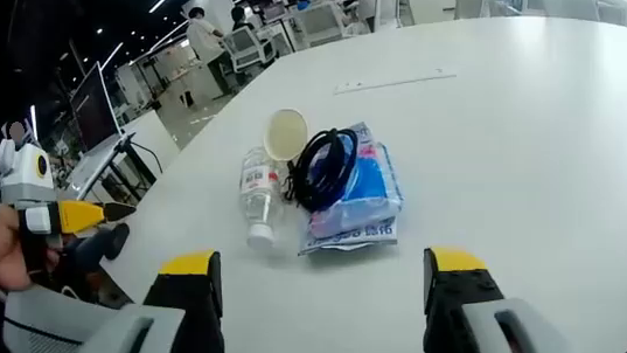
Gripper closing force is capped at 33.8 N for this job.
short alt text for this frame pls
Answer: Gripper facing small items clustered on a white table
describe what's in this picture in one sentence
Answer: A gripper camera looks over a white table holding a clear plastic bottle, a cup, a coiled black cable and some packets, with an office-like room behind.
What gripper opening do I need for the paper cup located at (286,133)? Measure in metres. Leave out the unit.
Answer: 0.065
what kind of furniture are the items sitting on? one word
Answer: Table
As seen in the photo, which lies farther from the camera: the object located at (396,82) or the paper cup located at (286,133)?
Answer: object located at (396,82)
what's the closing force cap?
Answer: The closing force is capped at 33.8 N.
